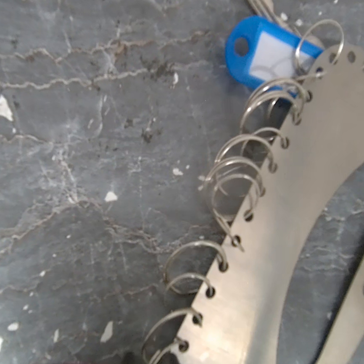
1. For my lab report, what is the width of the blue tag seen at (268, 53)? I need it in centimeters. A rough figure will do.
3 centimeters
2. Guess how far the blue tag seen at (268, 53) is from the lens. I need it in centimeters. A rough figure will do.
11 centimeters
